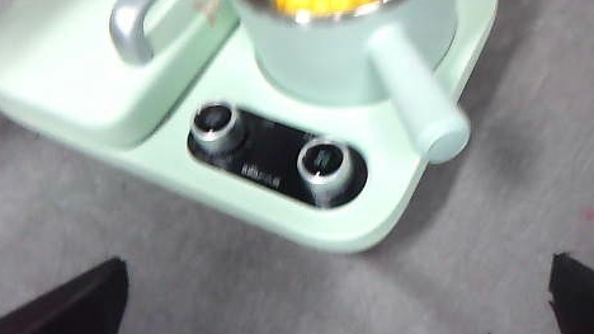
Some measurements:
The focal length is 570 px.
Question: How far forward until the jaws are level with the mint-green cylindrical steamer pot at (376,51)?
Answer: about 9.0 inches

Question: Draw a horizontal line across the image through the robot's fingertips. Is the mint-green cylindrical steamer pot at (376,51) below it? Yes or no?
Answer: no

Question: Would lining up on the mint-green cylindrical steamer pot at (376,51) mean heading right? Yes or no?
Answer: yes

